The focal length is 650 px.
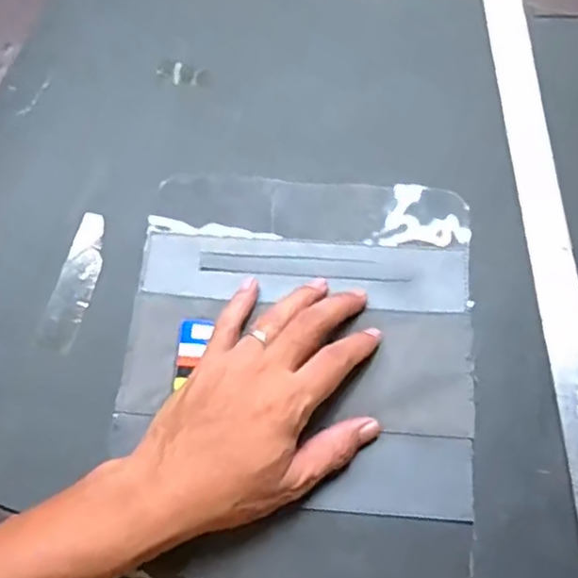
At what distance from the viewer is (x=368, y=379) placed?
1.337 feet

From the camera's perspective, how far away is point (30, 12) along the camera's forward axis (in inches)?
21.03

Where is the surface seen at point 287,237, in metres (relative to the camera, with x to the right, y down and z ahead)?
(-0.001, -0.035, 0.446)

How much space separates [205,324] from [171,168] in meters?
0.123

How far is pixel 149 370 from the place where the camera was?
1.348 feet

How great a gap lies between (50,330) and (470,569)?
0.980 ft

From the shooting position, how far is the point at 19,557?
1.023 ft

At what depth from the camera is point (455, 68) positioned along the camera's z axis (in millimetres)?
499

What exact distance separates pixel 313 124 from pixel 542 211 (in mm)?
176

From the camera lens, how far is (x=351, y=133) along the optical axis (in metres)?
0.486

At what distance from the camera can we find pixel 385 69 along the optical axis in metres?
0.504

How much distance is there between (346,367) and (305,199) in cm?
13.9

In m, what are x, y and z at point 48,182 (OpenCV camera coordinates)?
(-0.173, -0.076, 0.468)

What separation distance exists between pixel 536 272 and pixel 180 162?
0.260 m

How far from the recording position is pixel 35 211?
459mm

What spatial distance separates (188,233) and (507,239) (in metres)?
0.219

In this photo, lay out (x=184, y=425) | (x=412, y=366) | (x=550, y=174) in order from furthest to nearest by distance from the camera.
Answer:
1. (x=550, y=174)
2. (x=412, y=366)
3. (x=184, y=425)

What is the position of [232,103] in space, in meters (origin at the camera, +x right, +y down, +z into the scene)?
(-0.043, -0.140, 0.495)

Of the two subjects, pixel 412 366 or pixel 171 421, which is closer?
pixel 171 421

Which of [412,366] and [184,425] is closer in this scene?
[184,425]

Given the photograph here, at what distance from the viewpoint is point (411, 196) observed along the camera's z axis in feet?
1.495

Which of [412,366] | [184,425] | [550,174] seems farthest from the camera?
[550,174]

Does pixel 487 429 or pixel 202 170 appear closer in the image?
pixel 487 429
